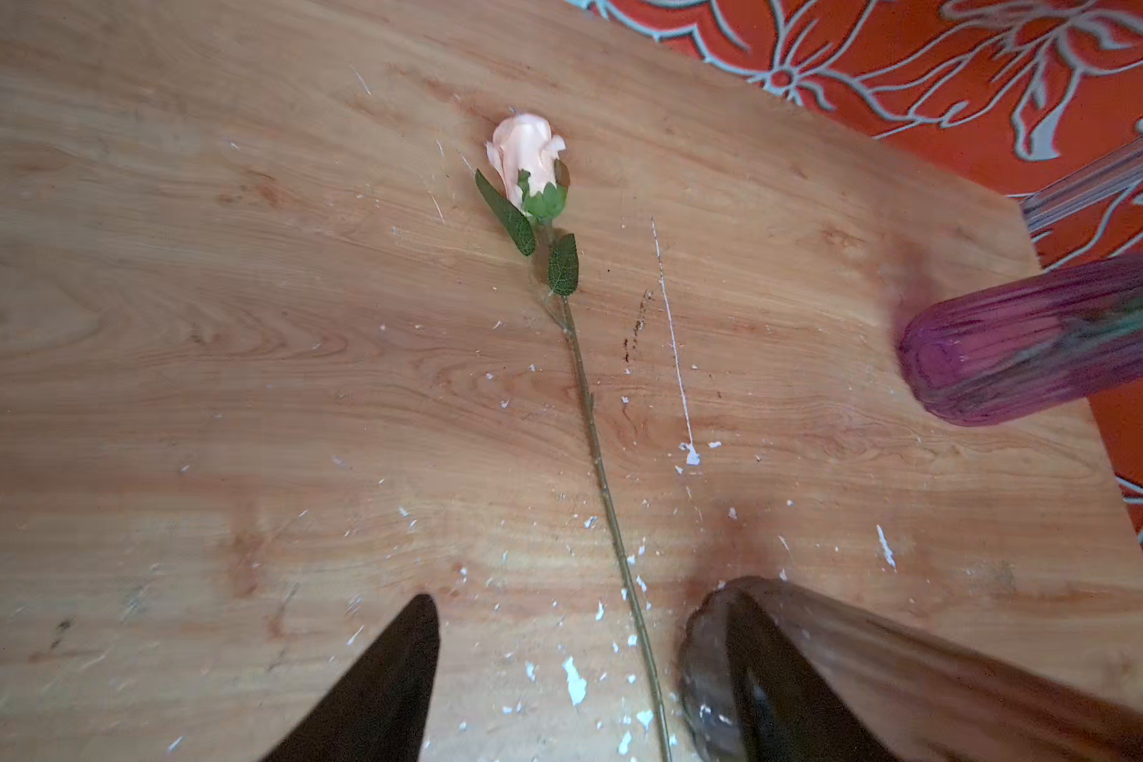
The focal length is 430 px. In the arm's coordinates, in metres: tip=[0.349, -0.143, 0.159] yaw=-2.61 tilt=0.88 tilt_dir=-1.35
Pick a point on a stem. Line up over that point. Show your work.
Stem: pixel (570, 329)
Going straight down, the gripper lands at: (475, 575)
Error right in the image ~ 0.049 m
Error up in the image ~ 0.135 m
Image right, in the arm's axes = (cos(yaw), sin(yaw)) = (cos(-2.61), sin(-2.61)) = (-0.862, -0.507)
Image up, in the arm's axes = (-sin(yaw), cos(yaw)) = (0.507, -0.862)
Move = error right * image right + error up * image up = 0.049 * (-0.862, -0.507) + 0.135 * (0.507, -0.862) = (0.026, -0.141) m
New position = tip + move = (0.349, -0.143) + (0.026, -0.141) = (0.375, -0.284) m
Distance to move = sqrt(0.026**2 + (-0.141)**2) = 0.143 m
Lined up already (within 0.02 m)? 0.143 >= 0.02, so no
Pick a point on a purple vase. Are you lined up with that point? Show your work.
Purple vase: pixel (1026, 345)
Going straight down, the gripper lands at: (475, 575)
Error right in the image ~ 0.369 m
Error up in the image ~ 0.139 m
Image right, in the arm's axes = (cos(yaw), sin(yaw)) = (cos(-2.61), sin(-2.61)) = (-0.862, -0.507)
Image up, in the arm's axes = (-sin(yaw), cos(yaw)) = (0.507, -0.862)
Move = error right * image right + error up * image up = 0.369 * (-0.862, -0.507) + 0.139 * (0.507, -0.862) = (-0.248, -0.307) m
New position = tip + move = (0.349, -0.143) + (-0.248, -0.307) = (0.101, -0.450) m
Distance to move = sqrt((-0.248)**2 + (-0.307)**2) = 0.395 m
Lined up (within 0.02 m)? 0.395 >= 0.02, so no
